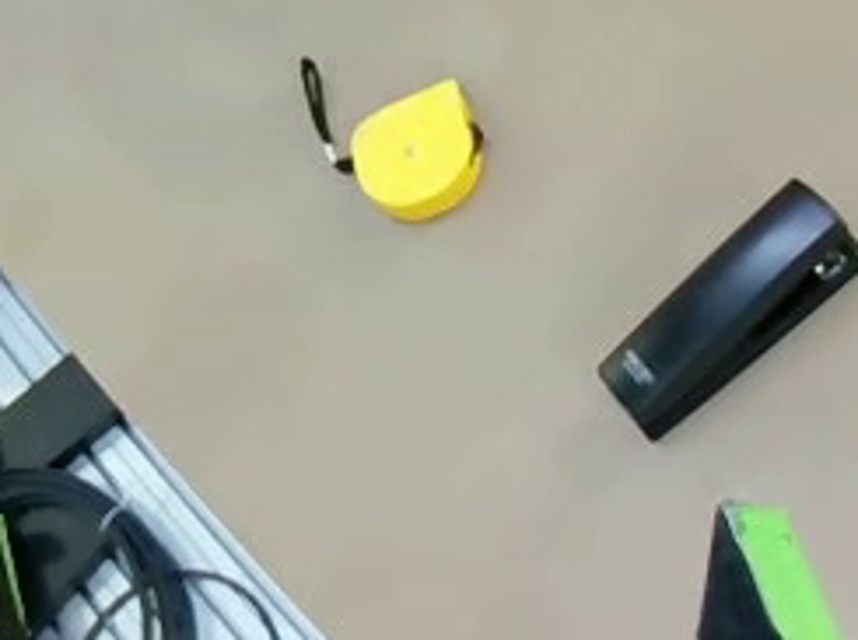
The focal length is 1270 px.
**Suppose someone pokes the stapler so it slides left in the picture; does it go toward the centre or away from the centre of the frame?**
Toward the centre

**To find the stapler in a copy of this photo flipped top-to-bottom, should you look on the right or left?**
Right

